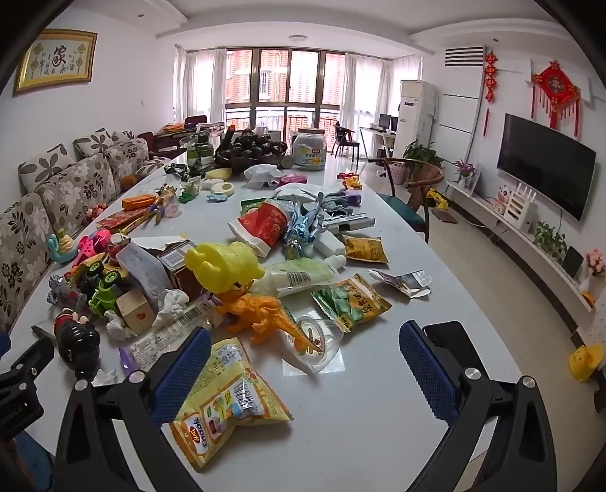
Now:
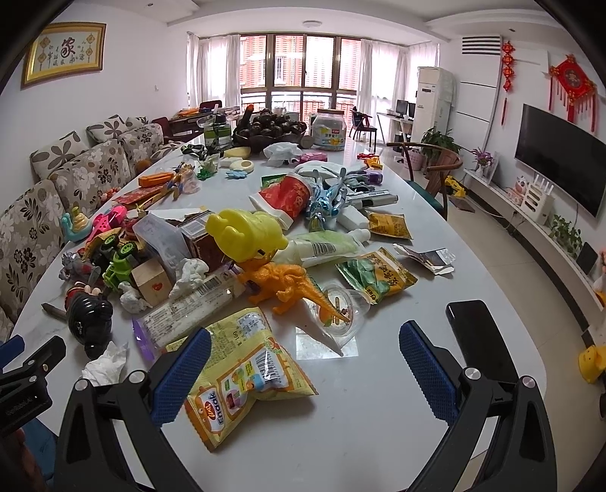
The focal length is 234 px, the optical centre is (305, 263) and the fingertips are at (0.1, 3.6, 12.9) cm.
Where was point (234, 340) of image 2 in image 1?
[214, 370]
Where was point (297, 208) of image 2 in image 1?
[275, 235]
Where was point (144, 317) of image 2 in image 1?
[130, 345]
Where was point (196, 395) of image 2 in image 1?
[181, 421]
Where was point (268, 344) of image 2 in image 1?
[245, 374]
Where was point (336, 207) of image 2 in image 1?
[312, 234]
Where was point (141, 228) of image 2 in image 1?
[124, 257]
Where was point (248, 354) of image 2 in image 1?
[227, 384]
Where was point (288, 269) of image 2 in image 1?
[263, 302]
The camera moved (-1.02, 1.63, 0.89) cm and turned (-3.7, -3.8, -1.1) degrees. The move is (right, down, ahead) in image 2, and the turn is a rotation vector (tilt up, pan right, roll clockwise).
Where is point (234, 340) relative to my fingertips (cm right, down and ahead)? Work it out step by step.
Match in image 1: (214, 370)
Lens distortion: too large to triangulate
Depth by eye ~ 17.1 cm
Right of the camera ~ -5.6 cm
Down from the camera ~ 6.1 cm
From the fingertips = (right, down, depth) - fingertips = (-5.6, 6.1, 17.1) - (0.1, 3.6, 12.9) = (-5.7, 2.5, 4.2) cm
Would the fingertips close on that exact spot? no
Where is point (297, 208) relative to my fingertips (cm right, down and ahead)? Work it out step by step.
Match in image 1: (275, 235)
Lens distortion: too large to triangulate
Depth by eye ~ 32.9 cm
Right of the camera ~ -1.0 cm
Down from the camera ~ -7.9 cm
From the fingertips = (right, down, depth) - fingertips = (-1.0, -7.9, 32.9) - (0.1, 3.6, 12.9) = (-1.1, -11.5, 20.0) cm
Would the fingertips close on that exact spot? no
